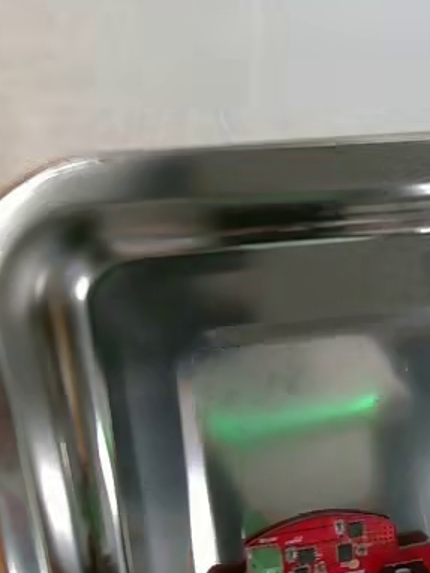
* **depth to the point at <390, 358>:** 19 centimeters
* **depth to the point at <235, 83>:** 17 centimeters
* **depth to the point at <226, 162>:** 14 centimeters
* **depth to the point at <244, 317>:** 18 centimeters
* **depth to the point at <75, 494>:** 17 centimeters
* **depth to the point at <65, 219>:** 14 centimeters
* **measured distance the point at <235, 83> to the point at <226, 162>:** 4 centimeters
